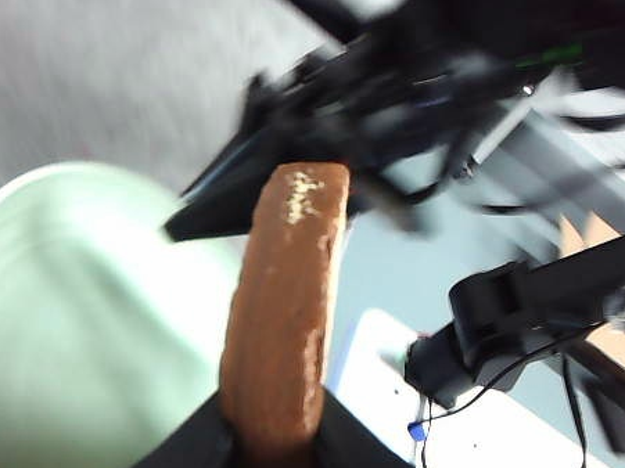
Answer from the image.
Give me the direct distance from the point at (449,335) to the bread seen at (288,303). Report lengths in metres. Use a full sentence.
The estimated distance from the bread seen at (288,303) to the point at (449,335) is 0.492 m.
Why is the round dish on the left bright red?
It isn't red; the round dish is pale green.
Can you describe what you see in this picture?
A long brown, bread-like item is held at my gripper beside a pale green round dish, with black robot arm parts and cables at the top and right.
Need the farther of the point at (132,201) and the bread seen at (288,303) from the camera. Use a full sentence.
Comparing the point at (132,201) with the bread seen at (288,303), the object at greater depth is the point at (132,201).
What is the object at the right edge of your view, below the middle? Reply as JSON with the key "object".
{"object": "black robot arm part"}
